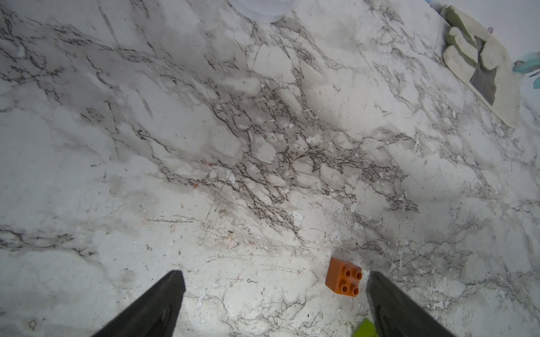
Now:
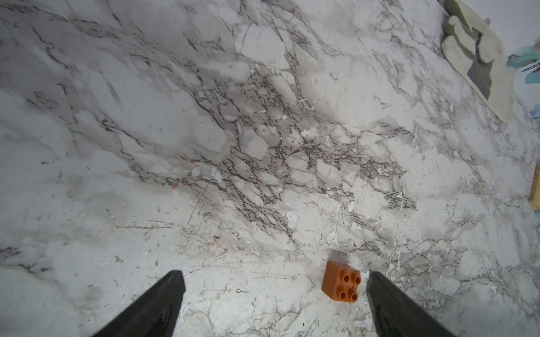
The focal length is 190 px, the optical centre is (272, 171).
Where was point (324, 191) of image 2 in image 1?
[327, 193]
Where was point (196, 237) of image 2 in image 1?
[213, 231]
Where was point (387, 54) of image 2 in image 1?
[387, 65]
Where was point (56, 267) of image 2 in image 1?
[100, 252]
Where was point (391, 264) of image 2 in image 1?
[393, 264]
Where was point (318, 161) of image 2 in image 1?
[322, 165]
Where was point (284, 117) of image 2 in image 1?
[291, 125]
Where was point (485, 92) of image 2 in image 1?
[489, 98]
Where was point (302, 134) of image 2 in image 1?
[307, 140]
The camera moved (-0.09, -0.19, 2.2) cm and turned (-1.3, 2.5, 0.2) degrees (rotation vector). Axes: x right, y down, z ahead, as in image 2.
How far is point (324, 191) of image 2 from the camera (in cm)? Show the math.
Same point in image 1: (327, 193)
Lens distortion: small
Without the rotation = (327, 193) rotated by (1.3, -2.5, -0.2) degrees = (318, 188)
Shift in x = 318 − 324 = -6 px, too small to triangulate
Depth by eye ≈ 21.6 cm
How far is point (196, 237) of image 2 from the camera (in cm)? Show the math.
Same point in image 1: (213, 231)
Lens distortion: small
Without the rotation = (213, 231) rotated by (1.3, -2.5, -0.2) degrees = (204, 227)
Shift in y = 227 − 237 = -10 px
Pixels from centre = 227 − 171 = 56 px
Depth = (focal length × move down − pixels from centre × move ahead) ÷ shift = (190 × (-0.19) − 56 × 2.2) ÷ (-10) = (-36.1 − 123.2) ÷ (-10) = -159.3 ÷ (-10) = 15.9 cm
